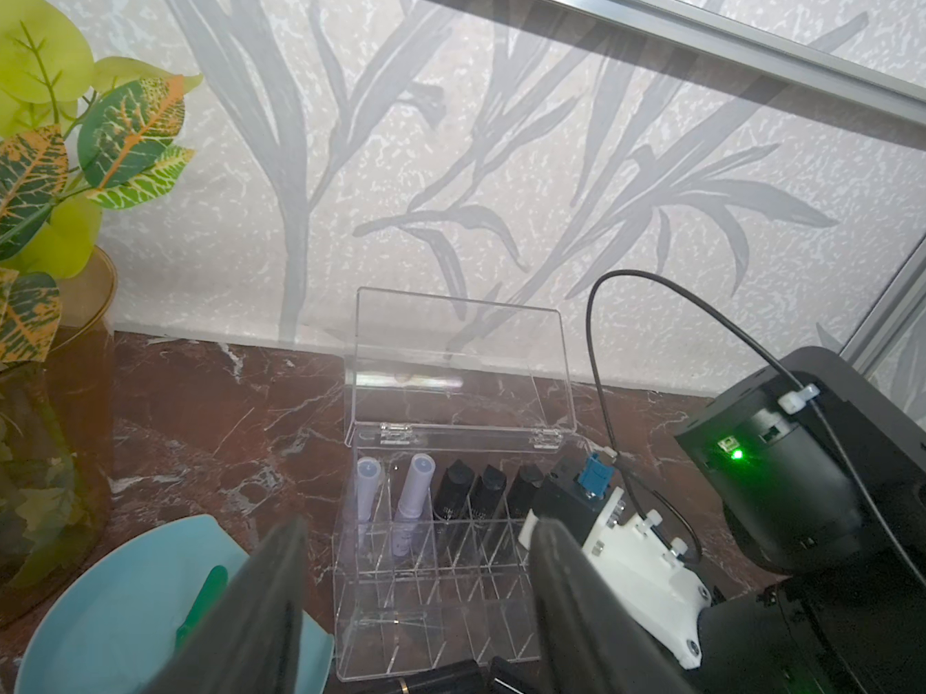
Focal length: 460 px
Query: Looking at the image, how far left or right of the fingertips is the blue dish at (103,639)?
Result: Left 17.4 cm
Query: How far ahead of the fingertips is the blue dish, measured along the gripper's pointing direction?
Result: 8.4 cm
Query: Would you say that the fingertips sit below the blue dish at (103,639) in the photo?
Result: No
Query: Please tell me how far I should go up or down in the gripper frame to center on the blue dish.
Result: Down 19.4 cm
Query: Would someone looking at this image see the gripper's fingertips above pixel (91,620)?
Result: Yes
